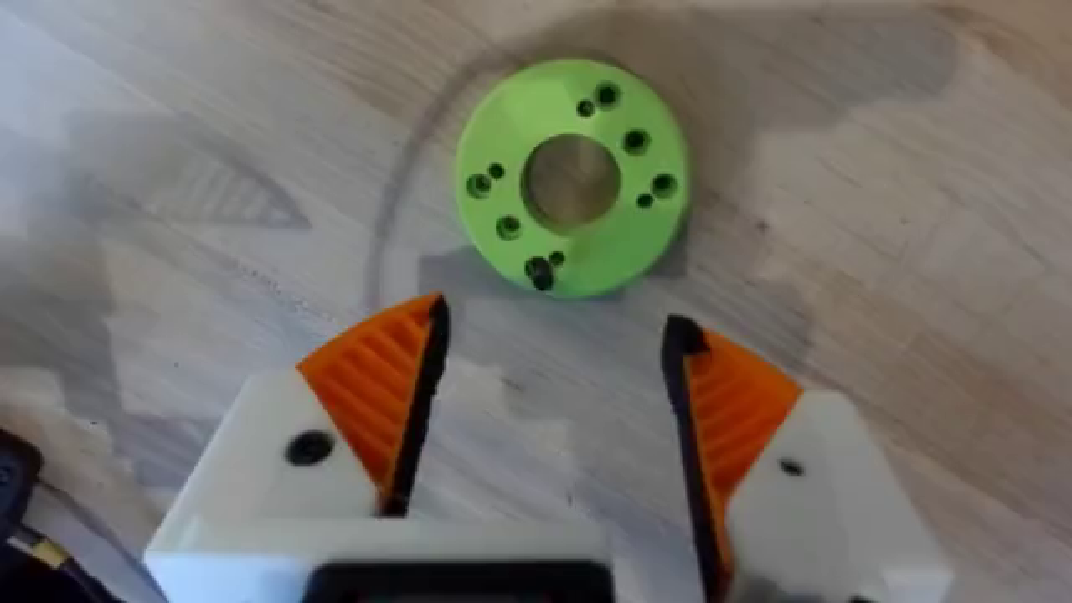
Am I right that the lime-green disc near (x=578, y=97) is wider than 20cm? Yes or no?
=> No
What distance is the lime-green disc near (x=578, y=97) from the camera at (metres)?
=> 0.217m
